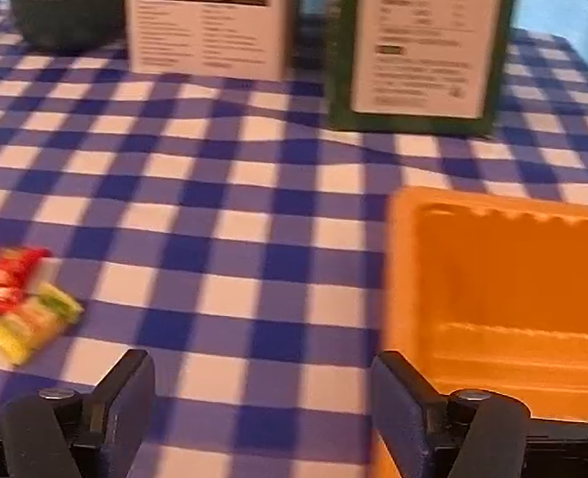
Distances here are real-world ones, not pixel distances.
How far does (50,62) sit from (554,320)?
0.477m

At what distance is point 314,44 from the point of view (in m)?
0.612

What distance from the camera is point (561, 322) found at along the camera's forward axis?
0.329 metres

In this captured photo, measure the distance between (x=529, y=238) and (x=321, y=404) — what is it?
12.8 centimetres

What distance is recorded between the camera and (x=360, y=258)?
0.374 meters

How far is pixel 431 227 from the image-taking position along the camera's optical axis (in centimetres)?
31.4

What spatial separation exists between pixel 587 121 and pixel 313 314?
1.063ft

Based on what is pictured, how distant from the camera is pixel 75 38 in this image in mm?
566

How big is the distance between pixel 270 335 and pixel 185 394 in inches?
2.12

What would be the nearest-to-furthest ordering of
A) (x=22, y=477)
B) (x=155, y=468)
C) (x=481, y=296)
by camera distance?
(x=22, y=477), (x=155, y=468), (x=481, y=296)

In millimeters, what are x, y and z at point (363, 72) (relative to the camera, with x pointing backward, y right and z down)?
(-454, 49, -116)

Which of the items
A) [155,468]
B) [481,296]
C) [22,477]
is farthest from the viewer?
[481,296]

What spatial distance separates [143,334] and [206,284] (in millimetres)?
47

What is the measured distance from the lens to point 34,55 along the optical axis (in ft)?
1.902

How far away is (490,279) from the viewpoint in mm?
323

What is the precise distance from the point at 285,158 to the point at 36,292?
19.0 centimetres

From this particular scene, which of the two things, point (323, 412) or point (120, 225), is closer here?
point (323, 412)

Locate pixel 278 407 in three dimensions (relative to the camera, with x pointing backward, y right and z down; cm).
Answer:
(-29.5, -0.7, 7.6)

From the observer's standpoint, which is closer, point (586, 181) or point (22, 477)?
point (22, 477)

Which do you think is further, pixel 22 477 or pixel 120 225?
pixel 120 225

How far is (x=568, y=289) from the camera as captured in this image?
321 millimetres

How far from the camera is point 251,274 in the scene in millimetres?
359

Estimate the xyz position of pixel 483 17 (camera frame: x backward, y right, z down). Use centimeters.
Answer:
(-42.6, 13.1, -15.0)
